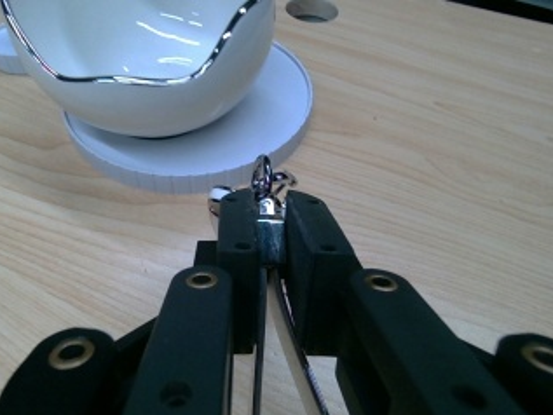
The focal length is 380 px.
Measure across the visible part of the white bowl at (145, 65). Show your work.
Real size: about 11.2 cm
Edges: (27, 68), (259, 68)
Size in pixels = 259 - 27 = 232 px
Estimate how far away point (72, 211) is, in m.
0.210
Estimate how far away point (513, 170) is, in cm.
23.7
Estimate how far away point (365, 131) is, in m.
0.255
